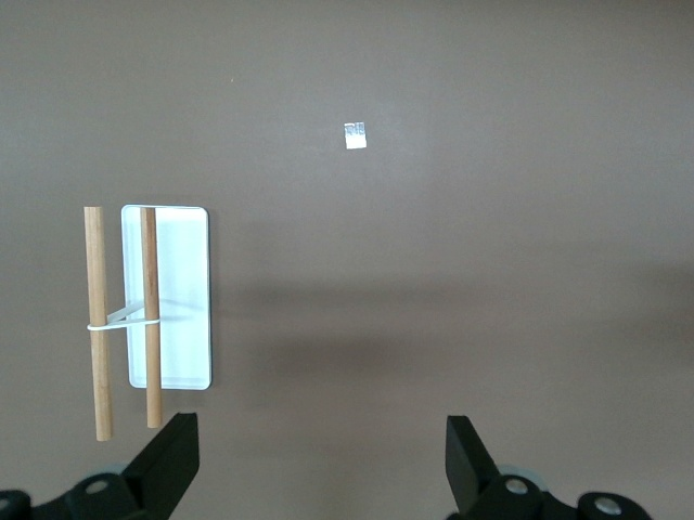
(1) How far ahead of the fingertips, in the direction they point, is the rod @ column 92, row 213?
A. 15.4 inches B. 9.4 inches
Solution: B
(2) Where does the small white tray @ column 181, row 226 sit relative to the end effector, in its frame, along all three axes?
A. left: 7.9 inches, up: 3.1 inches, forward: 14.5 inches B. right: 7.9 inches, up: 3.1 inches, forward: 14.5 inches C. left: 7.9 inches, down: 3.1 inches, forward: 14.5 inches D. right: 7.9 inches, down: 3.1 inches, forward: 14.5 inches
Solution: A
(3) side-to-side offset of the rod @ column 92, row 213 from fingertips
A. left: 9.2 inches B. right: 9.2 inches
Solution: A
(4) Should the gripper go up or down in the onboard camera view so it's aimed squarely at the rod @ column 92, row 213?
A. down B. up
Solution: B
